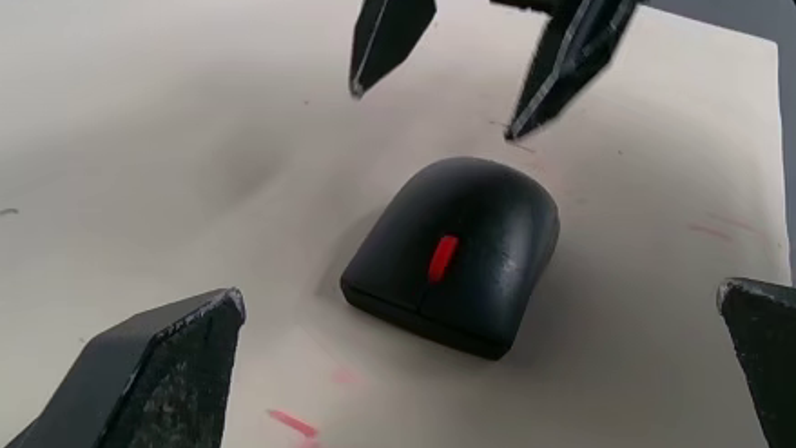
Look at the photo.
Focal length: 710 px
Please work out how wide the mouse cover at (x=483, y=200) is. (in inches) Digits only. 2.3
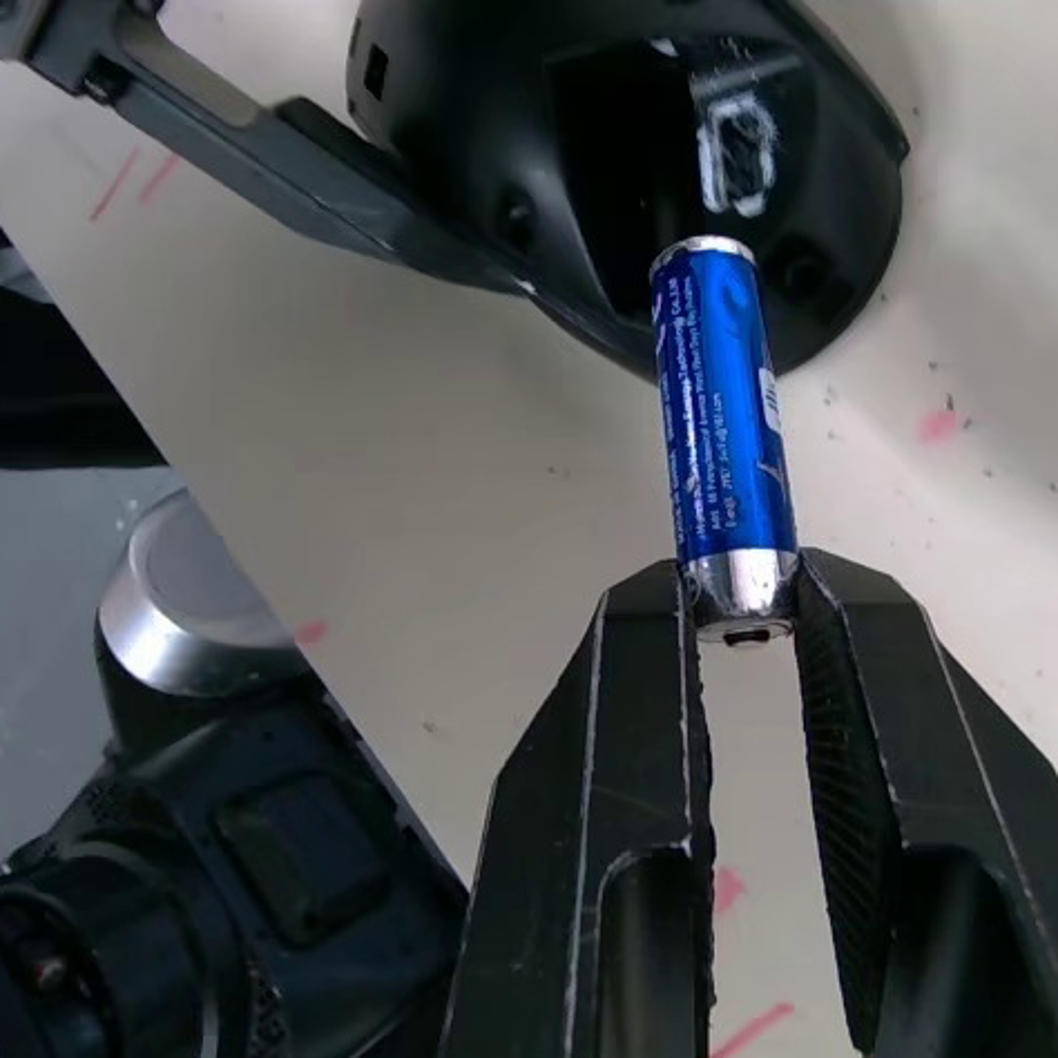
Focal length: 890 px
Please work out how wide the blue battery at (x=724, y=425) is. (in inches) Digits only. 0.5
